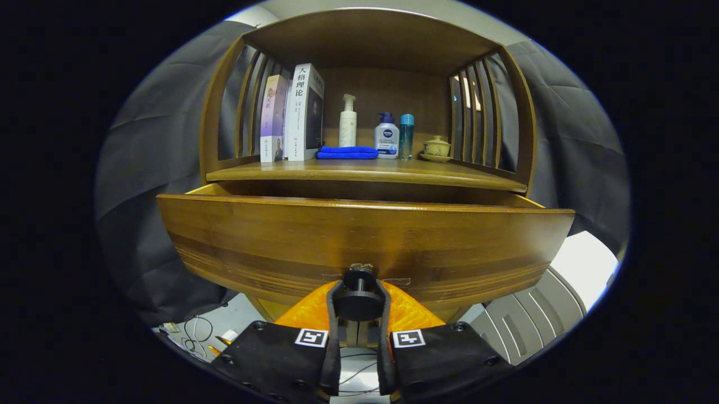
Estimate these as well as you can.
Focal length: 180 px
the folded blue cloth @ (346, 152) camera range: 38.8 centimetres
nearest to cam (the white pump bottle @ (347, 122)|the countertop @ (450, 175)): The countertop
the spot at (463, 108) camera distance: 39.2 centimetres
